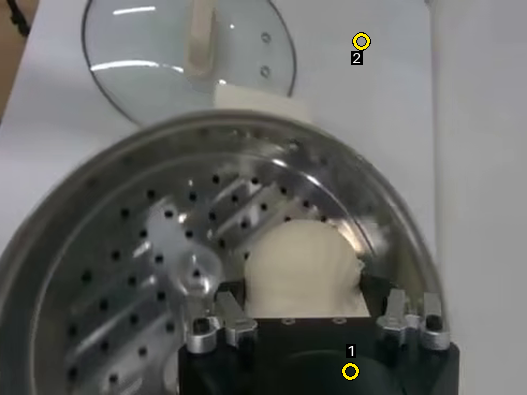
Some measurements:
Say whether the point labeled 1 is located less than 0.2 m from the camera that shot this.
Yes.
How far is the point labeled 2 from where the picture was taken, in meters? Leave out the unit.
0.577
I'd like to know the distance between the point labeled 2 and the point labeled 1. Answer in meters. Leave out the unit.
0.570
